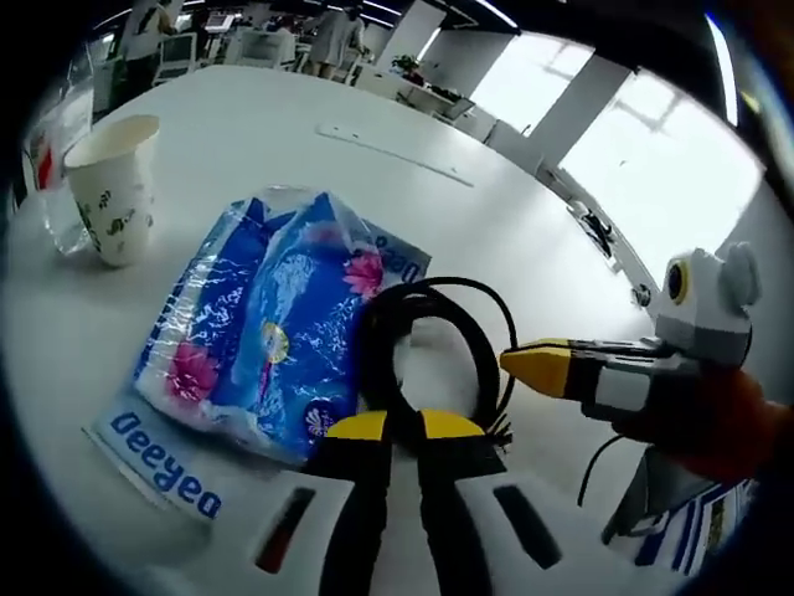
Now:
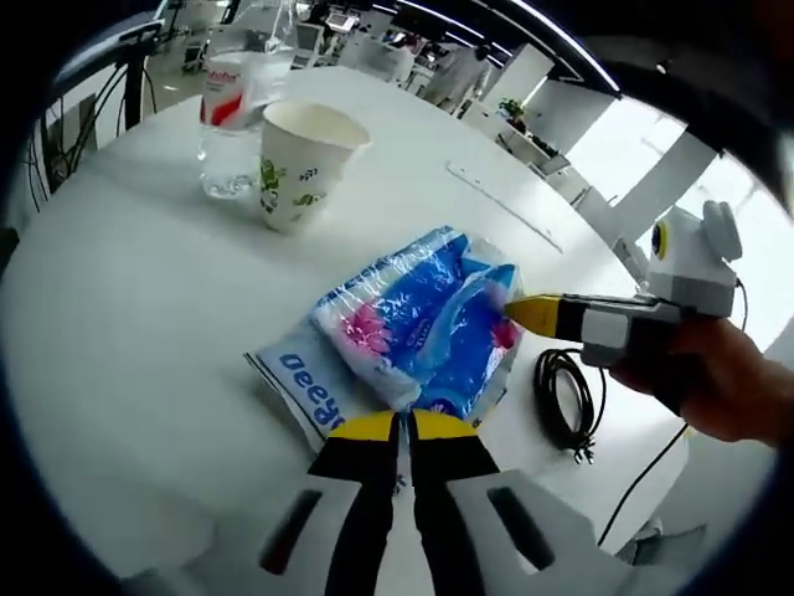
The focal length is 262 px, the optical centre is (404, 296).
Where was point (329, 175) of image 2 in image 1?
[126, 190]
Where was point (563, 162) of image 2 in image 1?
[468, 104]
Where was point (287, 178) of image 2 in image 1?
[92, 212]
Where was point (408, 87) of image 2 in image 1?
[296, 67]
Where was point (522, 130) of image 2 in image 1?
[420, 83]
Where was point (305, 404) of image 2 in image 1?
[143, 470]
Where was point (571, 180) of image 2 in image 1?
[479, 120]
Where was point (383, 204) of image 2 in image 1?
[228, 191]
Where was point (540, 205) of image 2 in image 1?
[440, 145]
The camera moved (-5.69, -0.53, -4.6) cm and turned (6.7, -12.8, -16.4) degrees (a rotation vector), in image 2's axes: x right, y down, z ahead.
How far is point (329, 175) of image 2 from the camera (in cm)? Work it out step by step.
Match in image 1: (126, 190)
Lens distortion: too large to triangulate
Depth by eye ≈ 14.3 cm
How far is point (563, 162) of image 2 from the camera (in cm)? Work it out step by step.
Match in image 1: (468, 104)
Lens distortion: too large to triangulate
Depth by eye ≈ 236.5 cm
